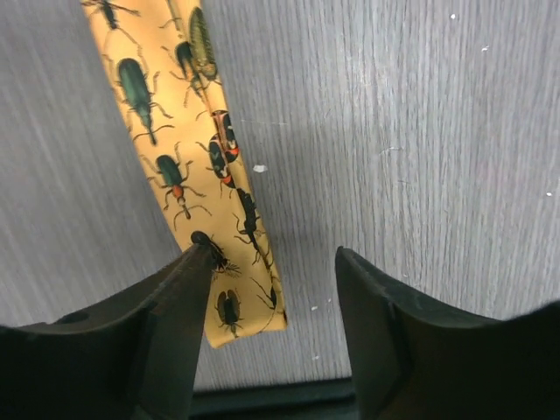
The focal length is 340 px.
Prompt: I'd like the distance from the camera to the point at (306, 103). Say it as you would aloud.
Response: fourteen centimetres

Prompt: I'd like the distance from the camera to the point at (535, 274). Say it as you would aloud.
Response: seventeen centimetres

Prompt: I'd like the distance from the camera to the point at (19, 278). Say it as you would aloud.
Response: seventeen centimetres

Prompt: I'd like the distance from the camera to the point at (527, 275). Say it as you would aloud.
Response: seventeen centimetres

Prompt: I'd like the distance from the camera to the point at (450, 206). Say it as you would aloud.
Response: sixteen centimetres

